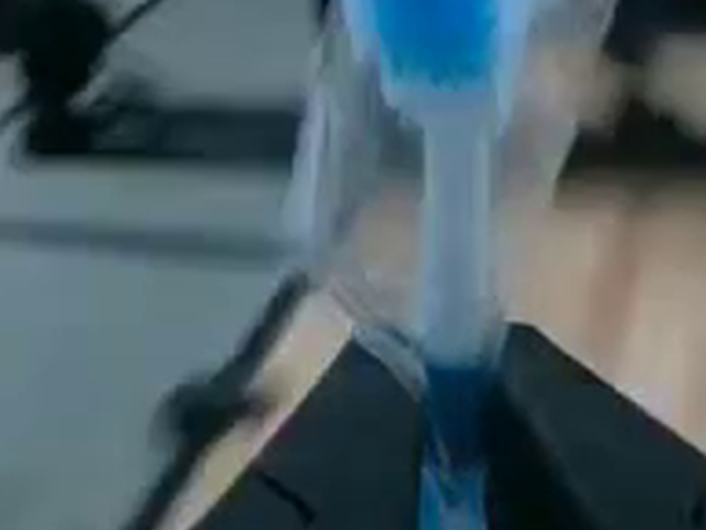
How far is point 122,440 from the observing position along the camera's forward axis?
64.4 cm

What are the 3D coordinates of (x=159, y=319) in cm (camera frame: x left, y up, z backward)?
(12.0, -3.3, -73.3)

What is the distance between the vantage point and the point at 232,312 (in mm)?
724

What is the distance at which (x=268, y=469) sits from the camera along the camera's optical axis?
7.6cm

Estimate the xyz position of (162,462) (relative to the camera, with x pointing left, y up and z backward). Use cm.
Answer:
(9.6, -9.8, -60.2)

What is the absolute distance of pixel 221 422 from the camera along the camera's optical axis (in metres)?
0.617

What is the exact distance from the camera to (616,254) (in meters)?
0.697

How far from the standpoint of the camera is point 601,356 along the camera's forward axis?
62.0 centimetres

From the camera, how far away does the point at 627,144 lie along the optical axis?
0.788 metres

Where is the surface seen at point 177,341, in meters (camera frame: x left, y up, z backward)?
(0.105, -0.045, -0.708)

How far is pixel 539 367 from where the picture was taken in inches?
3.74

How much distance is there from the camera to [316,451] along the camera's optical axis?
78mm

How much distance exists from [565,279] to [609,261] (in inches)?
1.20
